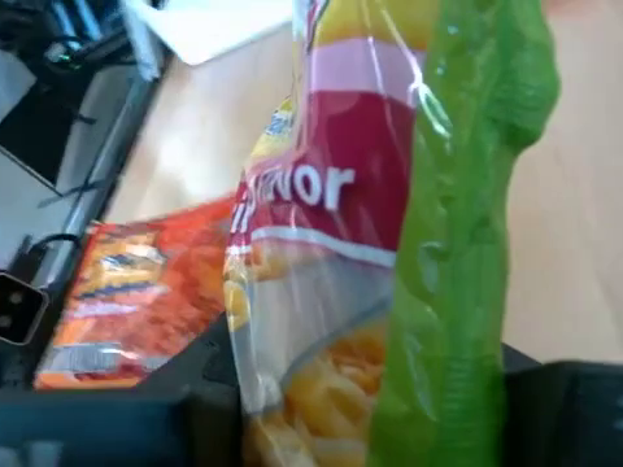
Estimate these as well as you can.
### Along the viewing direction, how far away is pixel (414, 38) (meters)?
Somewhere near 0.066 m.

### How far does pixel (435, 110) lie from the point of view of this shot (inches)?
Around 2.5 in.

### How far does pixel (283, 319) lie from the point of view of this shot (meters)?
Roughly 0.069 m from the viewpoint.

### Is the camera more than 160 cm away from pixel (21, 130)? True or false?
True.

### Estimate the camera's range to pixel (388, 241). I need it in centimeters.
About 6.5 cm.

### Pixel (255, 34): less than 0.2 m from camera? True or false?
False.

